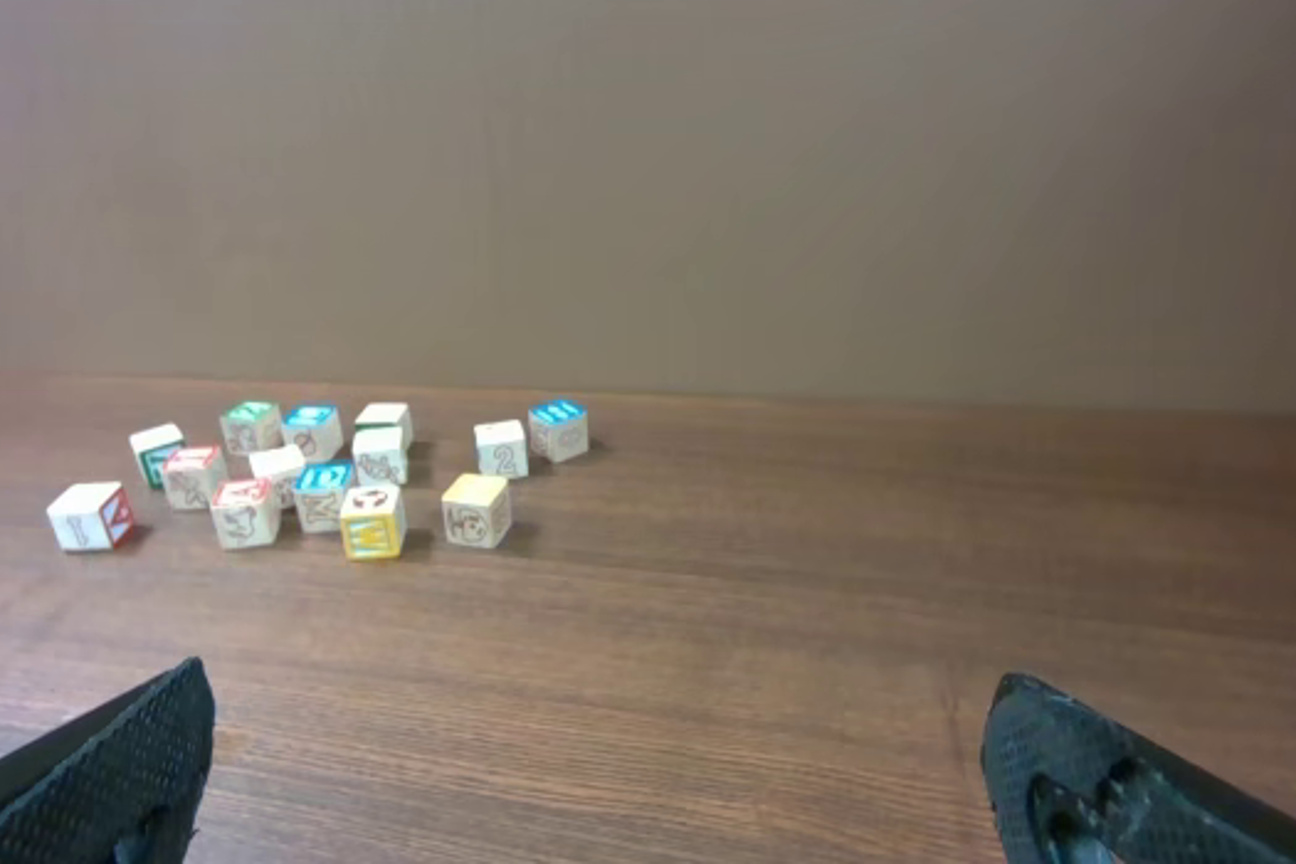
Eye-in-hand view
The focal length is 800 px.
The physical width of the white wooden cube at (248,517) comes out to 1.5 in.
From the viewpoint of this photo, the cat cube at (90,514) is 18.2 in away.
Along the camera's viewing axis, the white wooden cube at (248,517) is 18.2 in out.
